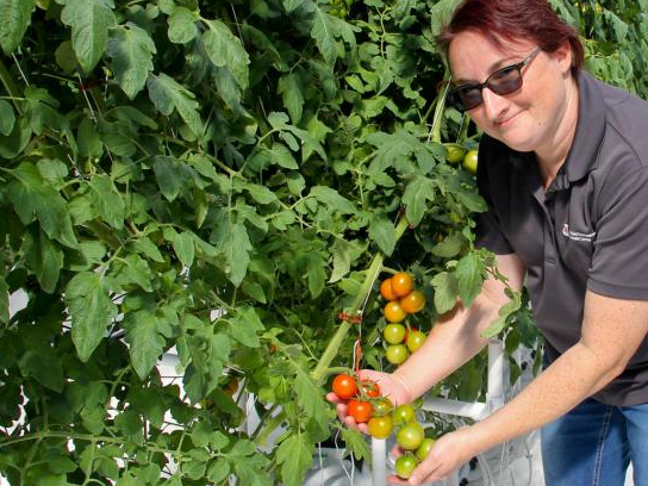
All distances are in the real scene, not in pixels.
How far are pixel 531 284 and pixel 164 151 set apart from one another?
27.0 inches

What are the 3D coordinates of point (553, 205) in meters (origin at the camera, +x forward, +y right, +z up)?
(1.48, 0.35, 0.06)

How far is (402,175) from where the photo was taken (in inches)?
62.1

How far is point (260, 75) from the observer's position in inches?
59.4

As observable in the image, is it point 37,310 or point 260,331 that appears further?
point 260,331

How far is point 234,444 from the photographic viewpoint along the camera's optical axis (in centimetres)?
137

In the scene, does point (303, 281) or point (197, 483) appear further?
point (303, 281)

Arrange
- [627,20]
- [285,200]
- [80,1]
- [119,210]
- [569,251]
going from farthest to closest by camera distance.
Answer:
[627,20] > [285,200] > [569,251] > [119,210] > [80,1]

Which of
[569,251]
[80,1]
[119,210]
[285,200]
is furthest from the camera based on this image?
[285,200]

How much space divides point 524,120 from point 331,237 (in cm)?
47

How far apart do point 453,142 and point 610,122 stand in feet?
1.64

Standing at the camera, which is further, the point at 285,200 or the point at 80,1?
the point at 285,200

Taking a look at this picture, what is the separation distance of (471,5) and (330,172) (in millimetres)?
531

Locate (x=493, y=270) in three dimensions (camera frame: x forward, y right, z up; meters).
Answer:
(1.66, 0.29, -0.05)

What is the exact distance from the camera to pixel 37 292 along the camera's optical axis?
1.28 meters

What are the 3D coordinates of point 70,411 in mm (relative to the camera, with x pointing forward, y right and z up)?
(1247, -325, -217)

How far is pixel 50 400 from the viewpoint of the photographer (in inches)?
49.3

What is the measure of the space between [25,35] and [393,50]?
2.48ft

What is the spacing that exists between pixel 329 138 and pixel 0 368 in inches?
29.3

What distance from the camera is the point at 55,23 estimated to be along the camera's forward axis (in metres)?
1.24

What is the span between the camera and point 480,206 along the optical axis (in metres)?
1.59

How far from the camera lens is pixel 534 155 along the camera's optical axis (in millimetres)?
1517

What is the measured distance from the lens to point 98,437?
4.10 feet
